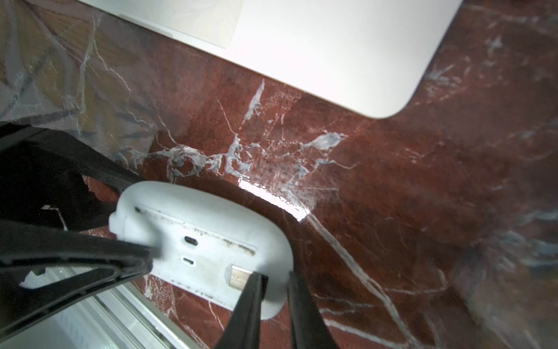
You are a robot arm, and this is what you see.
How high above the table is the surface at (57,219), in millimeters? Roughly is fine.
41 millimetres

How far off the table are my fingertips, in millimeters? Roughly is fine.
19 millimetres

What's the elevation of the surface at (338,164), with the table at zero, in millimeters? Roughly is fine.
0 millimetres

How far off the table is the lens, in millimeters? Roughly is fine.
99 millimetres

